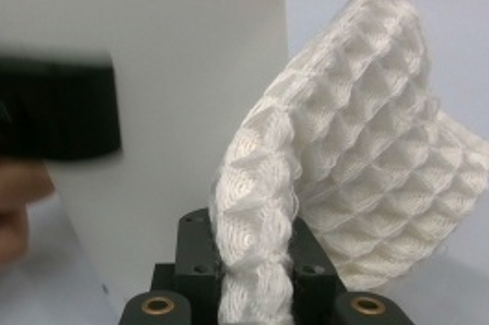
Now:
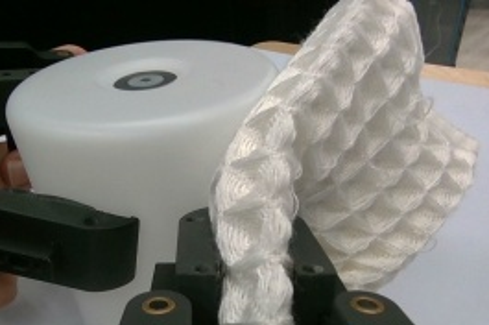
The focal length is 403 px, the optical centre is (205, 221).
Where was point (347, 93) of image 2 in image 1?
moved
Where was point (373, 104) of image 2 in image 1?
moved
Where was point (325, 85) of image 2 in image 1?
moved
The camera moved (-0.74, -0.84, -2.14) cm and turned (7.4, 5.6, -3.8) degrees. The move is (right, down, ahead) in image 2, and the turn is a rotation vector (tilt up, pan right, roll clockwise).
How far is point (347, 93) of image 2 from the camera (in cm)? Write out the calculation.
Same point in image 1: it moved, so can't triangulate
Depth by eye ~ 9.8 cm
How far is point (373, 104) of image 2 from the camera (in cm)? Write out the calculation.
Same point in image 1: it moved, so can't triangulate
Depth by eye ~ 10.9 cm
